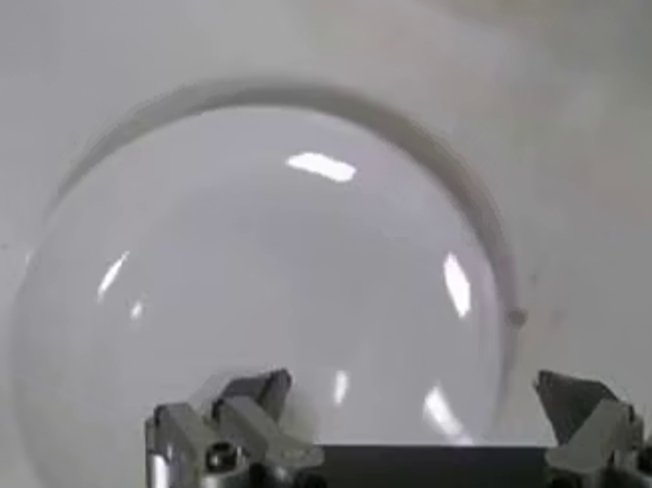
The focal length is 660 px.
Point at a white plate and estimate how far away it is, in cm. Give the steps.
Location: (260, 244)
Opposite edges: (16, 403), (469, 221)
Apparent size = √((469 − 16)² + (403 − 221)²) = 488 px
True size ≈ 30.6 cm
Depth = focal length × true size ÷ apparent size = 660 × 30.6 ÷ 488 = 41.4 cm
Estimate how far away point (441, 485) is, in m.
0.149
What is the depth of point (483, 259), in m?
0.438
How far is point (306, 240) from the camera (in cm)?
42.8
